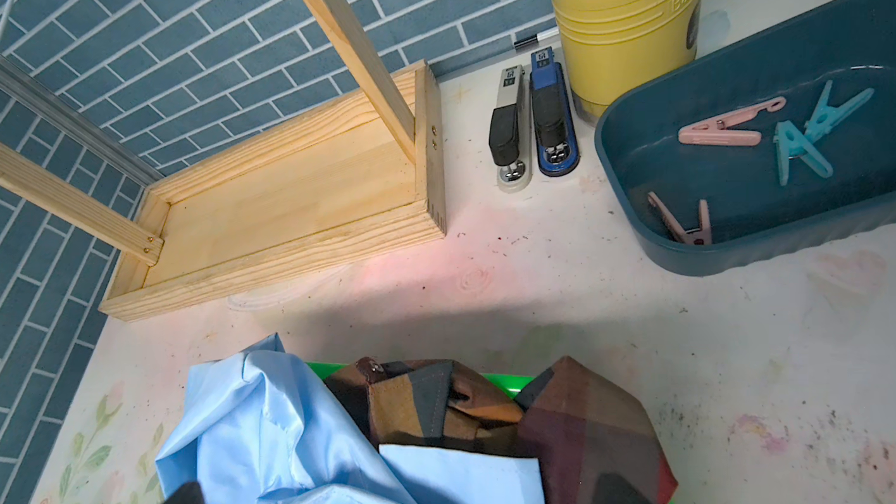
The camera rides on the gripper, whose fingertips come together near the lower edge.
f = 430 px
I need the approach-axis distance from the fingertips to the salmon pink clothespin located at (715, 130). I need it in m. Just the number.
0.329

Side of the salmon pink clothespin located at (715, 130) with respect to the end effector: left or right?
right

